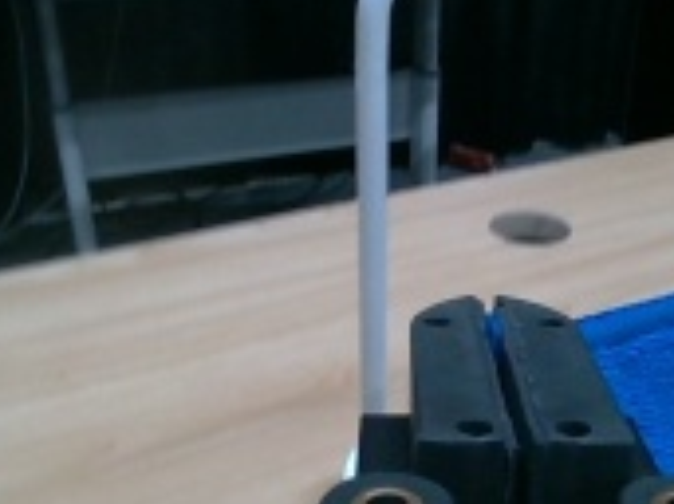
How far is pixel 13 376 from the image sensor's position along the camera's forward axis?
0.39 metres

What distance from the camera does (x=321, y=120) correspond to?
180.9 cm

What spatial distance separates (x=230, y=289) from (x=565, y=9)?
2.19m

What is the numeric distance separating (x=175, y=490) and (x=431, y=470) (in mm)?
254

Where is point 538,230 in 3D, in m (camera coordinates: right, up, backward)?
(0.123, 0.013, -0.519)

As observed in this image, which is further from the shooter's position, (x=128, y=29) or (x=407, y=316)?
(x=128, y=29)

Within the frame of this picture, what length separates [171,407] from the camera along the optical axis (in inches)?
14.24

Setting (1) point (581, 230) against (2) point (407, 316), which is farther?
(1) point (581, 230)

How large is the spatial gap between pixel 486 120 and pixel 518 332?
2.40m

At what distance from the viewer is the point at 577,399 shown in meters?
0.08

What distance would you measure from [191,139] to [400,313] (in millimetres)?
1356

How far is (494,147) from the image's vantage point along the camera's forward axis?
2491mm

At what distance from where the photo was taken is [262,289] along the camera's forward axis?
453 mm

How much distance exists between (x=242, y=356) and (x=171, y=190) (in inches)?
71.41

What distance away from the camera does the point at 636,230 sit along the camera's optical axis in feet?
1.70

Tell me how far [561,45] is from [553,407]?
2519 millimetres

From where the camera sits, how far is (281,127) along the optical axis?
1784mm

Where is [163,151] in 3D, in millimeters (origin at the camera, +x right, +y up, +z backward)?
(-333, 192, -1714)

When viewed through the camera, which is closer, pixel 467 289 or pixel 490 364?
pixel 490 364

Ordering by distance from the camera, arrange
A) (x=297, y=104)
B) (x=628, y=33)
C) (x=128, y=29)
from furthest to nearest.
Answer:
(x=628, y=33) → (x=128, y=29) → (x=297, y=104)

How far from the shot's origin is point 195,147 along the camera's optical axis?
5.689ft

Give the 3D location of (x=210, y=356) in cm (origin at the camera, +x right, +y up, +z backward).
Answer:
(-5.7, -4.8, -39.7)

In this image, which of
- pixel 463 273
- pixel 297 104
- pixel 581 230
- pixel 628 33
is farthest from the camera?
pixel 628 33
